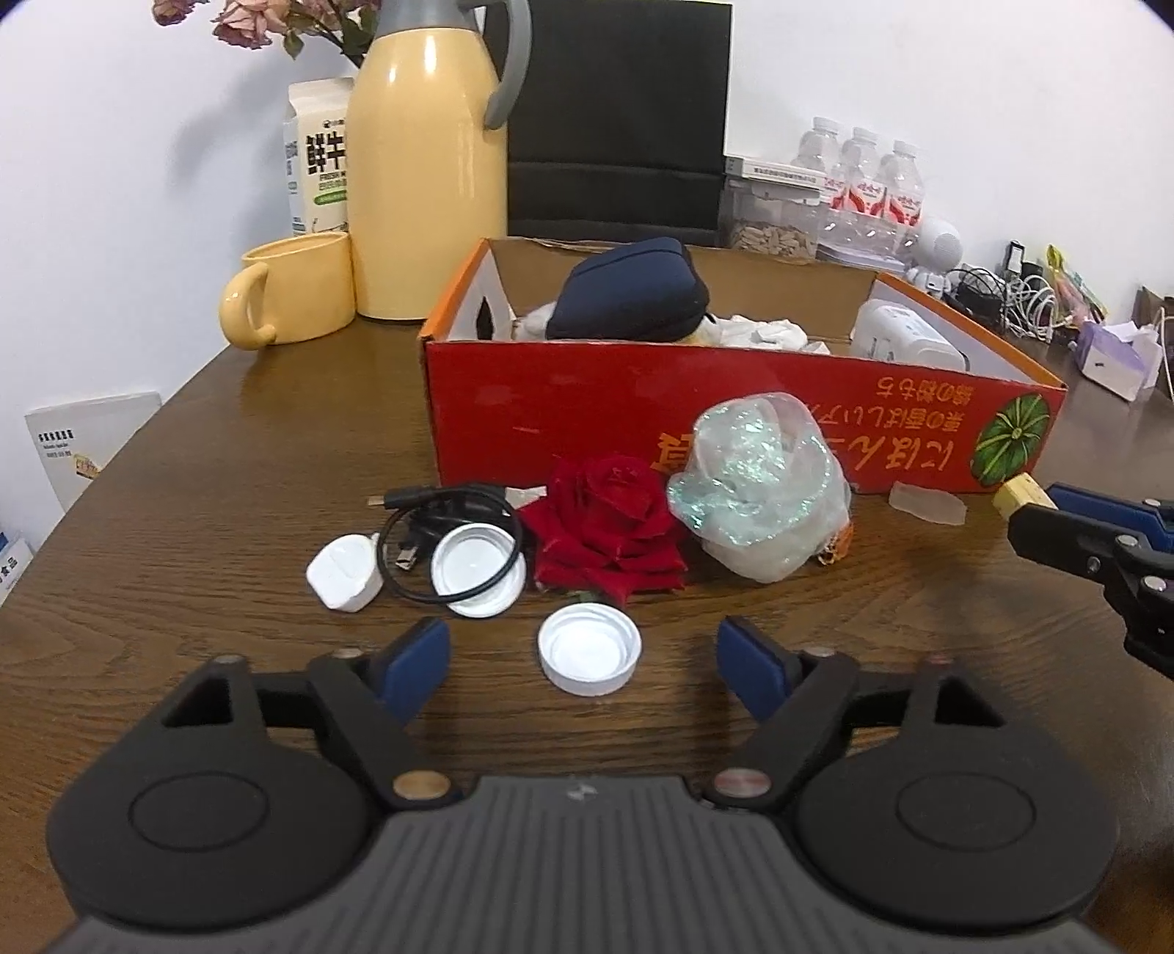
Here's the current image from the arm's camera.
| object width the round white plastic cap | 3.1 cm |
